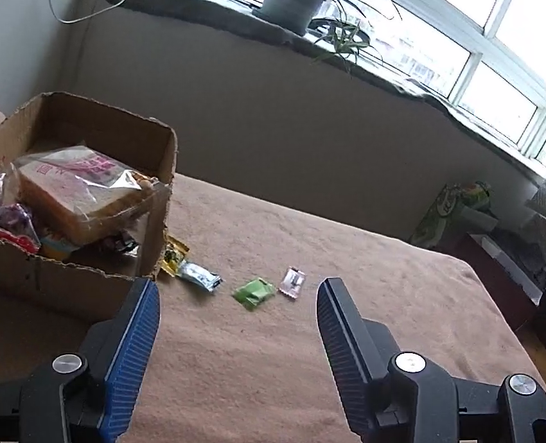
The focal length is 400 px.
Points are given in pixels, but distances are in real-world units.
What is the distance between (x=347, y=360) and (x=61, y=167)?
29.6 centimetres

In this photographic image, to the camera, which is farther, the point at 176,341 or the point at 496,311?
the point at 496,311

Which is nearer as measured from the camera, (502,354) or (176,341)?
(176,341)

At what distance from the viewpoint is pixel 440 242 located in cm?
113.6

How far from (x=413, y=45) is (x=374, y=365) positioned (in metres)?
1.927

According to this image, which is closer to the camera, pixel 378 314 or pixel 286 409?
pixel 286 409

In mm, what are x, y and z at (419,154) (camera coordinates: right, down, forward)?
(421, -184, 1067)

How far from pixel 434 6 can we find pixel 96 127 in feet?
5.668

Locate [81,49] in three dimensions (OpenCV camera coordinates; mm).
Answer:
(-426, -381, 746)

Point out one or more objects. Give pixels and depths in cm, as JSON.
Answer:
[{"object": "bread", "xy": [79, 195], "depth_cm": 28.0}]

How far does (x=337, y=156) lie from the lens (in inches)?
40.23

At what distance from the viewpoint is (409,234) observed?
4.110 feet

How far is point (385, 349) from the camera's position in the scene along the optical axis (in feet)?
0.288

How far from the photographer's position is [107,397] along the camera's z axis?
6.9 centimetres

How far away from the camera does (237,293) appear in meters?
0.370

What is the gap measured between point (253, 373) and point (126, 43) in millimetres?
752

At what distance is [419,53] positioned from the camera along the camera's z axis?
1.704 metres

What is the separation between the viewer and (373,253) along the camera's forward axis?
561mm
